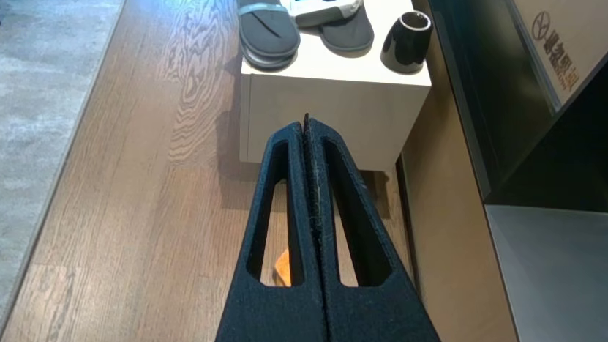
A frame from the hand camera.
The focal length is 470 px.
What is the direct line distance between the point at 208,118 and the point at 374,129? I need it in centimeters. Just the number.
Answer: 53.0
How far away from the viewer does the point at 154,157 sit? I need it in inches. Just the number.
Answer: 49.3
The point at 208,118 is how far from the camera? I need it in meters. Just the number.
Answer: 1.358
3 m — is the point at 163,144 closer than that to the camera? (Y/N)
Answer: Y.
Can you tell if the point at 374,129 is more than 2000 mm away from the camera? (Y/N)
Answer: N.
